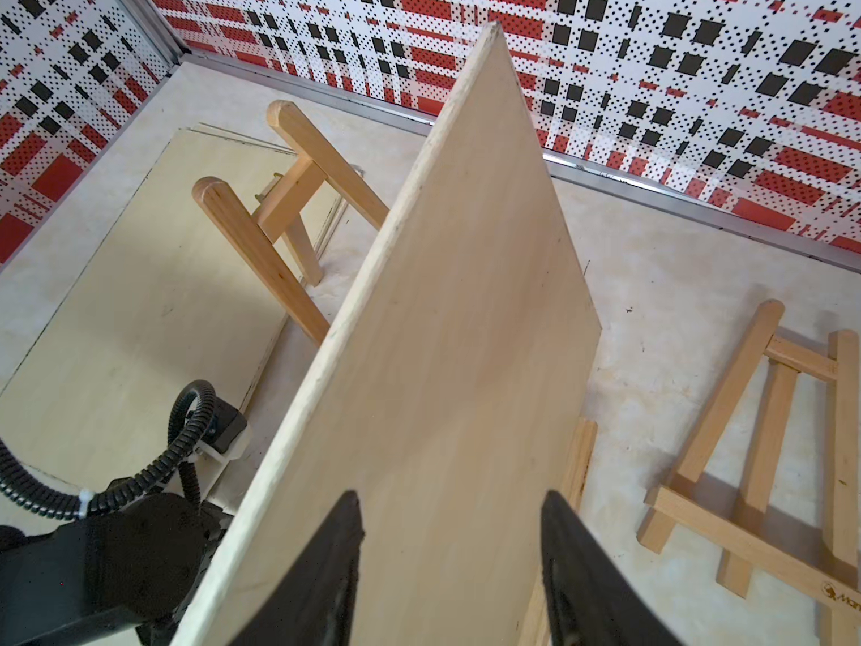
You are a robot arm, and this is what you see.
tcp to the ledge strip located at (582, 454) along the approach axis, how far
193 mm.

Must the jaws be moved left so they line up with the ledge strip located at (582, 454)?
No.

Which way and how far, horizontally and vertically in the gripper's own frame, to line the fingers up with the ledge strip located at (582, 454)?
Right by 126 mm and down by 187 mm.

